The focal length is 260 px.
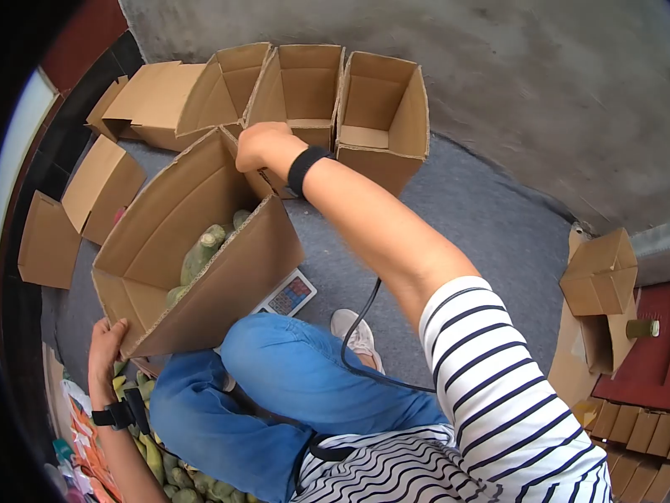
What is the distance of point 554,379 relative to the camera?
0.651 meters

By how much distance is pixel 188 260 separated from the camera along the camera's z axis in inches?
20.14

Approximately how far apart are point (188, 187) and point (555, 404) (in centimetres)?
56.8

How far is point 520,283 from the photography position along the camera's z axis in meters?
0.730

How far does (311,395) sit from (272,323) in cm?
11.3

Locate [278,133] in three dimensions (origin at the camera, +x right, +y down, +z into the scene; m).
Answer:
(-0.070, -0.135, 0.272)

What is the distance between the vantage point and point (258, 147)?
0.269m

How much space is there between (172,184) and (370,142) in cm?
66.1

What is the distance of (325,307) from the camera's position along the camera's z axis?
28.66 inches

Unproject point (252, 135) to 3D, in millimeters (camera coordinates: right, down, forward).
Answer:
(-107, -143, 288)

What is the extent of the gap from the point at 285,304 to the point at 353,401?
0.378 m

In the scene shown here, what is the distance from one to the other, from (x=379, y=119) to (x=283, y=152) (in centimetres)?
66.8

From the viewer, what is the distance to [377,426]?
337 mm

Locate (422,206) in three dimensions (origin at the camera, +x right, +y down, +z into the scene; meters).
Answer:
(0.278, -0.146, 0.791)

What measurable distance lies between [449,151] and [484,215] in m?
0.273

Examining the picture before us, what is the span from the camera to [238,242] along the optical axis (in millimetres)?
320

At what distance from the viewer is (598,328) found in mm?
591

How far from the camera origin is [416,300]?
20.2 cm
